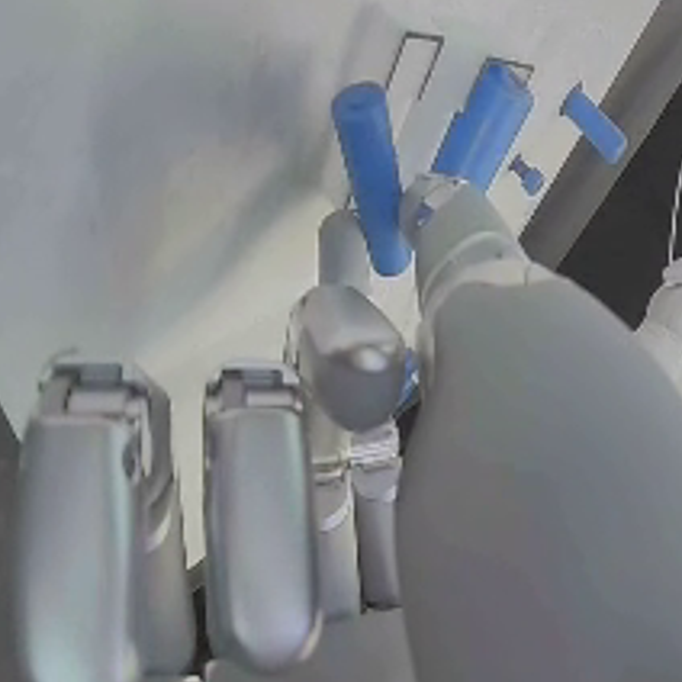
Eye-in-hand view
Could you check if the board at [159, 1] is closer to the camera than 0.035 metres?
No
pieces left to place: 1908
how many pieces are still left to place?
there are 1908 pieces left to place.
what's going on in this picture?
a grey robot hand is reaching over a pale surface with several blue pieces on it, some of them rod-shaped.
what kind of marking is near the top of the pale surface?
there's a dark, thin rectangular outline there.
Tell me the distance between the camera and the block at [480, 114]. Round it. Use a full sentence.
Measured from the camera, the block at [480, 114] is 0.13 metres away.
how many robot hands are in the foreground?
there's one robot hand in the foreground.
